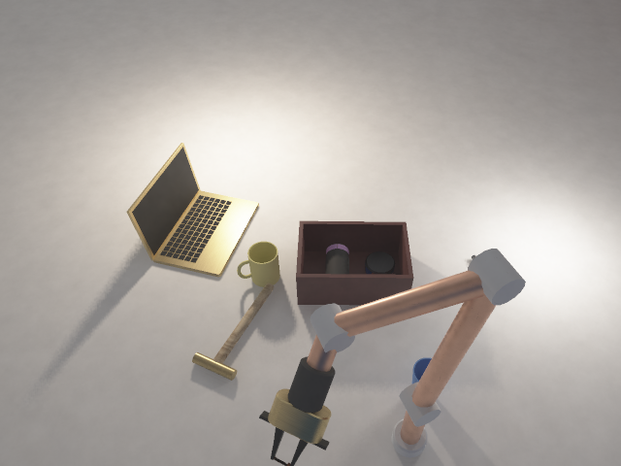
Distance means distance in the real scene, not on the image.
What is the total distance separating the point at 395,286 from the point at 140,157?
1.044m

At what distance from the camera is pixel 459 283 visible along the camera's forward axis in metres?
0.752

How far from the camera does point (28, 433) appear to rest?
1.172m

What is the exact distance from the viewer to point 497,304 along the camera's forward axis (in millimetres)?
739

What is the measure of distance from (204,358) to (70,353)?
34.0 cm

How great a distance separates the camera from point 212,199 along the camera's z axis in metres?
1.662

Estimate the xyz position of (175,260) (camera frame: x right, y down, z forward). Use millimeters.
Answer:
(-385, 79, 1491)

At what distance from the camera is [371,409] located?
46.58 inches

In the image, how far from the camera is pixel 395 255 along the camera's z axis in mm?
1498

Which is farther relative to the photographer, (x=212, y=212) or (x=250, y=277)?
(x=212, y=212)

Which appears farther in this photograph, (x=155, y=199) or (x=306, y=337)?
(x=155, y=199)

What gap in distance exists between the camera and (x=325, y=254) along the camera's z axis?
4.940 ft

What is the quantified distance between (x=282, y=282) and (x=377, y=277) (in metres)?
0.290

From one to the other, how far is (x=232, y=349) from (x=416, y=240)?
2.081 feet

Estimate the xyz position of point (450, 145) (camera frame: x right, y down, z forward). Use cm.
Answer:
(51.9, -32.5, 186.3)

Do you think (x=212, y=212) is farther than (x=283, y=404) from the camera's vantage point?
Yes

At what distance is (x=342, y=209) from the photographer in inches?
64.59
